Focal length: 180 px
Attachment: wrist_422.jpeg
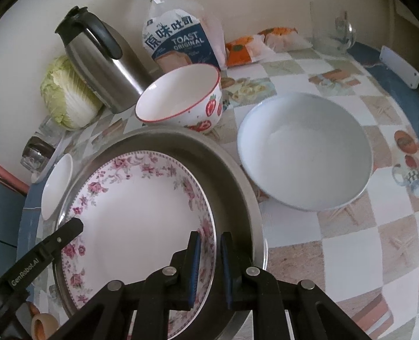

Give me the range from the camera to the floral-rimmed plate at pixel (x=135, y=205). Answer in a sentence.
The floral-rimmed plate at pixel (x=135, y=205) sits 0.17 meters from the camera.
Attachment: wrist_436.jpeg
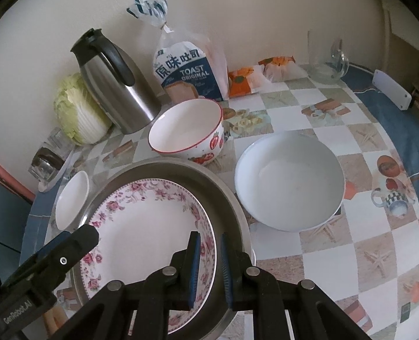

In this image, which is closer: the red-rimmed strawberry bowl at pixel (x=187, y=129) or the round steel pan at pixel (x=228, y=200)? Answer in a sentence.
For the red-rimmed strawberry bowl at pixel (x=187, y=129) versus the round steel pan at pixel (x=228, y=200), closer to the camera is the round steel pan.
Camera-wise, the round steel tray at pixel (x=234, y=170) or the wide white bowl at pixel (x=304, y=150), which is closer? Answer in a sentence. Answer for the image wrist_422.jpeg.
Comparing how far the round steel tray at pixel (x=234, y=170) and the wide white bowl at pixel (x=304, y=150) are from the camera, the nearer is the round steel tray.
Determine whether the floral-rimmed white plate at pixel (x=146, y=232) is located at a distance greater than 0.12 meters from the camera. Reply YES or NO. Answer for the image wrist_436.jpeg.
YES
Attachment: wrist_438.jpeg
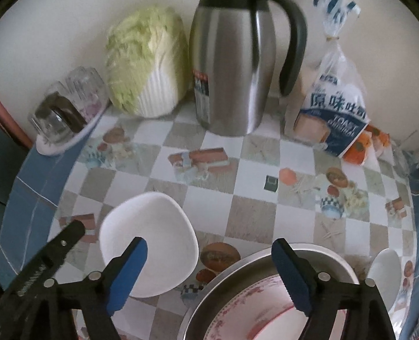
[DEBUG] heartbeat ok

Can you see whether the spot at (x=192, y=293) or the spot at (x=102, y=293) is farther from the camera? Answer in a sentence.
Comparing the spot at (x=102, y=293) and the spot at (x=192, y=293), the more distant object is the spot at (x=192, y=293).
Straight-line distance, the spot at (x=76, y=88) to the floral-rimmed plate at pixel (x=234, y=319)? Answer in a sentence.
The Euclidean distance from the spot at (x=76, y=88) to the floral-rimmed plate at pixel (x=234, y=319) measures 0.55 meters.
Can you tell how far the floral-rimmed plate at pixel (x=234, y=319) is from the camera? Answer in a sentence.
The range from the camera to the floral-rimmed plate at pixel (x=234, y=319) is 0.14 meters.
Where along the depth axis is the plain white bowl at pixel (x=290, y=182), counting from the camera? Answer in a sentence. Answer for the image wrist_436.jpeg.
The camera depth at the plain white bowl at pixel (x=290, y=182) is 0.19 meters.
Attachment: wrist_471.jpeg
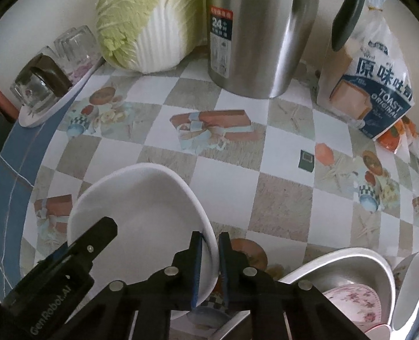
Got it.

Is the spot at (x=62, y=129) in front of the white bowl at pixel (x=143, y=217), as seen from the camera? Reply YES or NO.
NO
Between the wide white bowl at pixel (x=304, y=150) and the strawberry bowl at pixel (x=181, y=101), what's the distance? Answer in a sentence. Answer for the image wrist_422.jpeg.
The wide white bowl at pixel (x=304, y=150) and the strawberry bowl at pixel (x=181, y=101) are 0.19 meters apart.
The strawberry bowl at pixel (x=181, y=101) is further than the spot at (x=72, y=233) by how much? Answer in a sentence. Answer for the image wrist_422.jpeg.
Relative to the spot at (x=72, y=233), the strawberry bowl at pixel (x=181, y=101) is further back by 0.12 meters.
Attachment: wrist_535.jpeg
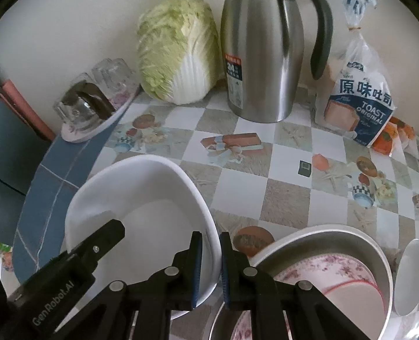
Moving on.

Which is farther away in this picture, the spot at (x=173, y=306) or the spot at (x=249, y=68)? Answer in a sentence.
Checking the spot at (x=173, y=306) against the spot at (x=249, y=68), the farther from the camera turns out to be the spot at (x=249, y=68).
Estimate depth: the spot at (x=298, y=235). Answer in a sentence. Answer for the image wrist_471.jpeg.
The spot at (x=298, y=235) appears at a camera distance of 0.16 meters.
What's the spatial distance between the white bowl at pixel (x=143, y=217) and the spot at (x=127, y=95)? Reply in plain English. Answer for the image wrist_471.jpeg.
Straight-line distance, the white bowl at pixel (x=143, y=217) to the spot at (x=127, y=95): 0.18 meters.
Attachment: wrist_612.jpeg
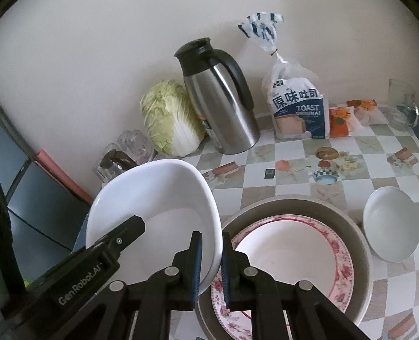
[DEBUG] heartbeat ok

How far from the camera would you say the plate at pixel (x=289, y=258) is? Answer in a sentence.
By my estimate, the plate at pixel (x=289, y=258) is 0.20 meters from the camera.
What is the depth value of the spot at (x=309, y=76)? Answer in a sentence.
From the lens, the spot at (x=309, y=76) is about 0.28 meters away.
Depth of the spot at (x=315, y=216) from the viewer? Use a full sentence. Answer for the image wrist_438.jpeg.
The camera's distance to the spot at (x=315, y=216) comes out to 0.23 meters.
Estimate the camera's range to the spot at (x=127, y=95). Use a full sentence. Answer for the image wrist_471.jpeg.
The camera's distance to the spot at (x=127, y=95) comes out to 0.23 meters.
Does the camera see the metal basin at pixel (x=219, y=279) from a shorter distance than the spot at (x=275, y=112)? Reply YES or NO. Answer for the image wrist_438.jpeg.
YES
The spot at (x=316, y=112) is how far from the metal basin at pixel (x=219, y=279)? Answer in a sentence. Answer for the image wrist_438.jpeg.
As the crow flies, the metal basin at pixel (x=219, y=279) to the spot at (x=316, y=112) is 0.26 meters.
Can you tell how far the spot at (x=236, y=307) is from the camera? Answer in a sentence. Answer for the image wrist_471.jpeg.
The camera sees the spot at (x=236, y=307) at a depth of 0.06 meters.
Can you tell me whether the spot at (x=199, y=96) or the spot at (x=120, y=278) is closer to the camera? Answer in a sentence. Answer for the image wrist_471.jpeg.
Of the spot at (x=199, y=96) and the spot at (x=120, y=278), the shallower in depth is the spot at (x=120, y=278).
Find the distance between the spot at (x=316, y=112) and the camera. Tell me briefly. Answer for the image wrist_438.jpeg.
The spot at (x=316, y=112) is at a depth of 0.23 meters.
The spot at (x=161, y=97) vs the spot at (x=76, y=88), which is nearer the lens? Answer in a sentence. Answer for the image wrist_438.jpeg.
Of the spot at (x=161, y=97) and the spot at (x=76, y=88), the one in front from the camera's view is the spot at (x=161, y=97).
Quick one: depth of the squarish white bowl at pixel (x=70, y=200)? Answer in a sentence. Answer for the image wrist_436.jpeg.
Seen from the camera, the squarish white bowl at pixel (x=70, y=200) lies at a depth of 0.28 meters.
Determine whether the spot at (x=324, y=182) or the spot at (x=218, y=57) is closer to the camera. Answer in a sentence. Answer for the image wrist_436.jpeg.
Comparing the spot at (x=324, y=182) and the spot at (x=218, y=57), the smaller distance from the camera belongs to the spot at (x=324, y=182).
